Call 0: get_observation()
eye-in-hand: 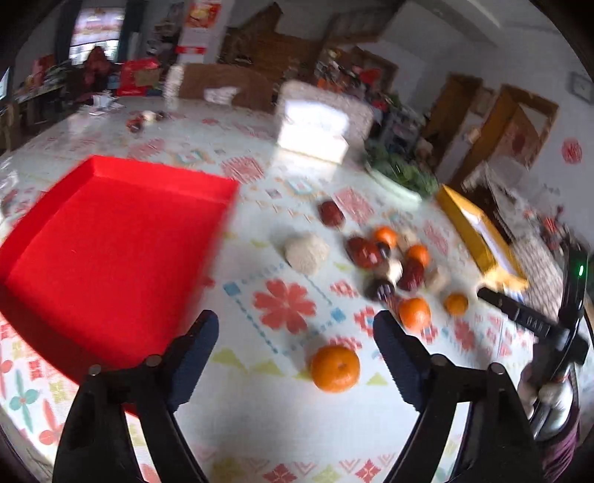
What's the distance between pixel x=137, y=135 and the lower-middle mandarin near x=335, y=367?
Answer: 49.8cm.
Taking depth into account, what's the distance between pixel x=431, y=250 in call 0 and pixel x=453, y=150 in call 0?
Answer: 312.1cm.
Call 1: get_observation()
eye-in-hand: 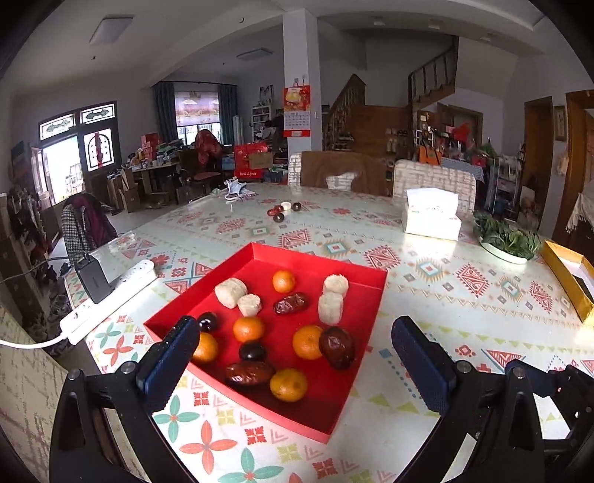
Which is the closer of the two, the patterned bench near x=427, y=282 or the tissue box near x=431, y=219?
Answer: The patterned bench.
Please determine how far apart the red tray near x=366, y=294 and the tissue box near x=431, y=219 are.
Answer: 27.8cm.
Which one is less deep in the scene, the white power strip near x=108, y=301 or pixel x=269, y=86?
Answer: The white power strip near x=108, y=301.
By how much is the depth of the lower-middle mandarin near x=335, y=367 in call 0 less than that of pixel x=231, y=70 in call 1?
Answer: 452.2cm.
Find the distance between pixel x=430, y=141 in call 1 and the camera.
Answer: 225.4cm.
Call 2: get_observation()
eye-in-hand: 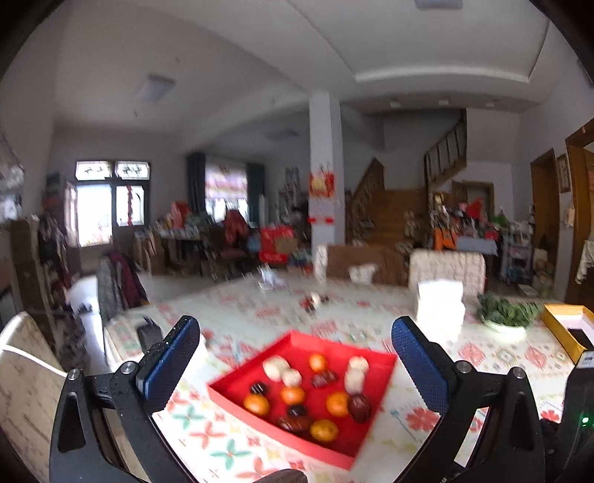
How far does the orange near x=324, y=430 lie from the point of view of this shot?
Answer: 20.8cm.
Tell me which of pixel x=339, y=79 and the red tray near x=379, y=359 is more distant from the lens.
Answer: Pixel x=339, y=79.
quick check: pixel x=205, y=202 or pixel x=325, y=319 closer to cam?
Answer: Pixel x=325, y=319.
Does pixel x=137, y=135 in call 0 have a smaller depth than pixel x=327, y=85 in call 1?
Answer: Yes.
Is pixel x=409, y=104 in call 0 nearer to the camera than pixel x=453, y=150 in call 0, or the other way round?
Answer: Pixel x=453, y=150 in call 0.
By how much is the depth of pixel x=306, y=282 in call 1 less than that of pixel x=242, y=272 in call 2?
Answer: 357.3cm.
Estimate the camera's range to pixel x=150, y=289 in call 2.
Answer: 290.8cm.
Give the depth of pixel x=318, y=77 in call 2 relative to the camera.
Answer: 221.9cm.
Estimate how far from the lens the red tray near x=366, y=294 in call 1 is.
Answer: 31.0cm.
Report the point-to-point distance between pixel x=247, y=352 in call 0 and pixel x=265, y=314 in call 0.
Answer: 3.7cm.
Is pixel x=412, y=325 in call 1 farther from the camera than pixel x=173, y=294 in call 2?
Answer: No.
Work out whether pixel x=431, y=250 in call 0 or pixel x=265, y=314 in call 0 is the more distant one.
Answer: Pixel x=431, y=250 in call 0.
